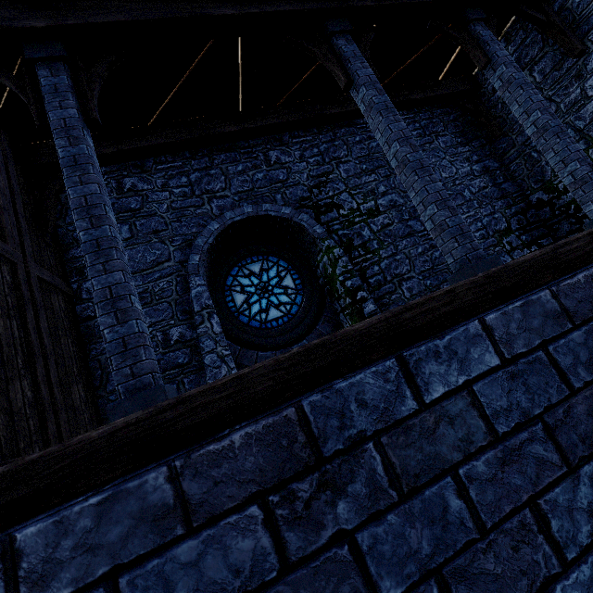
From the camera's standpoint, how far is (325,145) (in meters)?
8.12

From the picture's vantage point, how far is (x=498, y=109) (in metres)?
8.62

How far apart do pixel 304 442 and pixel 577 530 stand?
2.95ft

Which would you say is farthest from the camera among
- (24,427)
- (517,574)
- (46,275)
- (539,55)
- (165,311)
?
(539,55)

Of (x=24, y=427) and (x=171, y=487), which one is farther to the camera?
(x=24, y=427)

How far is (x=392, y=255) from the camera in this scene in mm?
7352

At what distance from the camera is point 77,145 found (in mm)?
3748

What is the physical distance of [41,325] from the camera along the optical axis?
4359 millimetres

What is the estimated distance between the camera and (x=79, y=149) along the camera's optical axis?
374cm

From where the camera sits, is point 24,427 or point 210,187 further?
point 210,187

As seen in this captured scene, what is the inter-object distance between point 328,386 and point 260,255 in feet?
23.9

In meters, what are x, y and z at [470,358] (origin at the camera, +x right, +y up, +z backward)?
(0.61, -0.22, -1.04)

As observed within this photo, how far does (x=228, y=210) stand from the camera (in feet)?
22.9

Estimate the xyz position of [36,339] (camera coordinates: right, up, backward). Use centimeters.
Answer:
(-363, -60, -414)

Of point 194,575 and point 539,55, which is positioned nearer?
point 194,575

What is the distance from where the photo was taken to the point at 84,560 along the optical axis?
0.70m

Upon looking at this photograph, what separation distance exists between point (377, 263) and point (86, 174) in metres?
5.82

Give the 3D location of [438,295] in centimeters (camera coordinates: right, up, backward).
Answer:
(58, 1, -120)

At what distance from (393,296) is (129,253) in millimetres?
5930

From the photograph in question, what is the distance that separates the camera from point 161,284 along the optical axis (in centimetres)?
616

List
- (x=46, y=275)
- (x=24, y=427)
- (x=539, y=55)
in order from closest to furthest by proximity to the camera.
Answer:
(x=24, y=427), (x=46, y=275), (x=539, y=55)

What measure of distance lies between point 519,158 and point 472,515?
1066 centimetres

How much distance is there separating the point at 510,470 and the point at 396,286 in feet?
21.1
